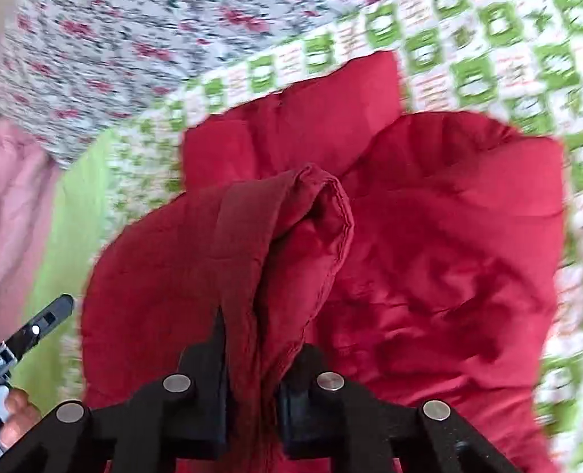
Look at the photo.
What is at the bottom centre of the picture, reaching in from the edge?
It is a black gripper with metal screws.
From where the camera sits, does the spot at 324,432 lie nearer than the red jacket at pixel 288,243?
Yes
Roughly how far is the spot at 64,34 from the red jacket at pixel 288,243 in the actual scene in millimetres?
516 millimeters
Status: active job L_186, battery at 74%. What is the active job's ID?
L_186
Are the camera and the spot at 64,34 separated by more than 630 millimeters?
No
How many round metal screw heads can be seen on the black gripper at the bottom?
There are four round metal screw heads.
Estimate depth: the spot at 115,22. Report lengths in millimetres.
356 millimeters
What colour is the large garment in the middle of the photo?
The garment is red.
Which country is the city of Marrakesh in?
Marrakesh is in Morocco.
